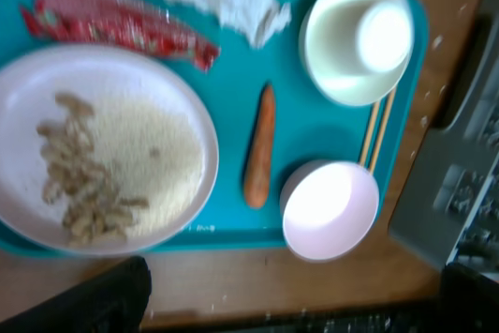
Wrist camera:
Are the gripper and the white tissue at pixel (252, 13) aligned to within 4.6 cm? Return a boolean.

False

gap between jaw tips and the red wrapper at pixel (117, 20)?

24.7 cm.

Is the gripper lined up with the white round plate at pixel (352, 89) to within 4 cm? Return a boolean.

False

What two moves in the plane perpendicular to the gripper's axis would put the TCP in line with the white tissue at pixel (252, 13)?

3.9 cm left; 7.4 cm up.

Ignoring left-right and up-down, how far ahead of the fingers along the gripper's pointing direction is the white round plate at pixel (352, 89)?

23.2 cm.

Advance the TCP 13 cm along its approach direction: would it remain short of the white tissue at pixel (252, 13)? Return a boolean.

True

